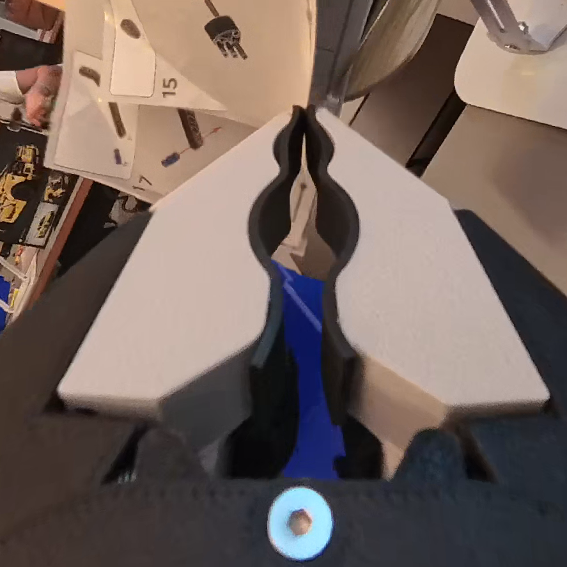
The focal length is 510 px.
Which one is more in the foreground, point x=532, y=54 or point x=206, y=442? Reply in plain English.
Point x=532, y=54 and point x=206, y=442 differ in depth, and the closer of them is point x=206, y=442.
Which one is more in the foreground, point x=338, y=175 or point x=487, y=419? Reply in plain English.
Point x=338, y=175 and point x=487, y=419 differ in depth, and the closer of them is point x=487, y=419.
How far back from the lens is point x=564, y=525? Reply in plain English.
In this image, the depth of point x=564, y=525 is roughly 5.5 cm.
Range to point x=346, y=362? Reply in plain English.
The camera depth at point x=346, y=362 is 7.3 cm.
How long would a straight line from point x=487, y=419 to point x=532, y=54 be? Reply in plain English.
Going straight from point x=487, y=419 to point x=532, y=54 covers 31.8 cm.
I'd like the distance from the camera to point x=562, y=426. Reply in plain English.
Point x=562, y=426 has a depth from the camera of 6.5 cm.
